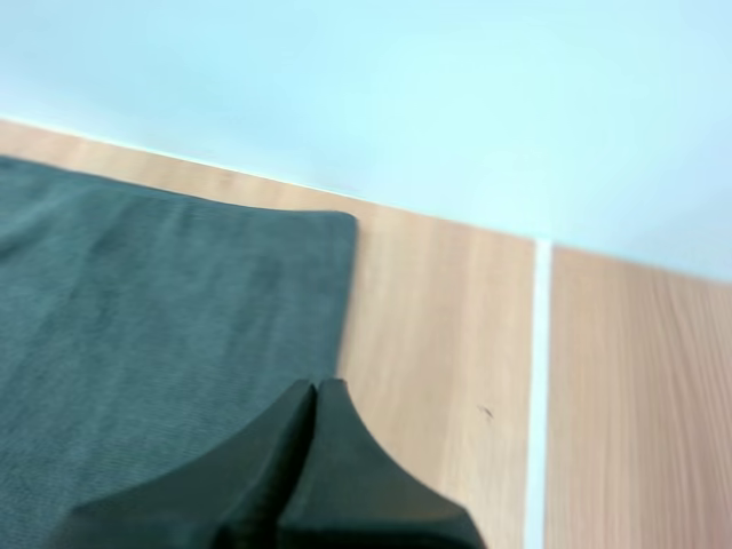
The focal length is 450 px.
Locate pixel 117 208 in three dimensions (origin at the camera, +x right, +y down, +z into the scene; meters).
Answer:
(-0.201, -0.056, 0.352)

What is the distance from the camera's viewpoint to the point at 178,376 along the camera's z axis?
30.0 centimetres

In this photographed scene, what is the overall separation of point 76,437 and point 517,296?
32.0 cm

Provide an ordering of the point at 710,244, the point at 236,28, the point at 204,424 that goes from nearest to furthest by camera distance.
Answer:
the point at 236,28 → the point at 204,424 → the point at 710,244

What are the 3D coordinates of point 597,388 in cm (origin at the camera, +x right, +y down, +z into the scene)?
(16.4, 7.9, 31.6)

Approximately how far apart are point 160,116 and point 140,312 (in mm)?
150

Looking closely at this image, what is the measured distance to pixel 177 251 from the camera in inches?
13.46

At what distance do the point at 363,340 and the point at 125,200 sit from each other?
22.4 centimetres

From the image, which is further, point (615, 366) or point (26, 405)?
point (615, 366)

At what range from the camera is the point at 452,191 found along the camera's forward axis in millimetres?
346

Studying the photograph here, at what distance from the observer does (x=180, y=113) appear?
32.8 cm

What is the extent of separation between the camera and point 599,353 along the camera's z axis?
32.8 cm

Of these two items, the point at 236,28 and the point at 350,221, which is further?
the point at 350,221

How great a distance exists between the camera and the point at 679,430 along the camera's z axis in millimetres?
306

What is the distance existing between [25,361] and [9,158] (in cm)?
18.7

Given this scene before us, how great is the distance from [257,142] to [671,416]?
36.2 centimetres

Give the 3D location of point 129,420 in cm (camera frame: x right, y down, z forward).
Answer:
(-15.5, 9.2, 28.5)

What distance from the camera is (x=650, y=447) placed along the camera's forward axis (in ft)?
0.983

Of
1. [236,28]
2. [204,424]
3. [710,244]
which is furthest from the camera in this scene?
[710,244]

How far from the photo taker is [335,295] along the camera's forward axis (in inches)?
13.17

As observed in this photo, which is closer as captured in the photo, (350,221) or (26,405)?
(26,405)

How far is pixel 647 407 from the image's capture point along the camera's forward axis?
0.312m

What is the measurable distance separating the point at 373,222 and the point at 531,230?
0.132m
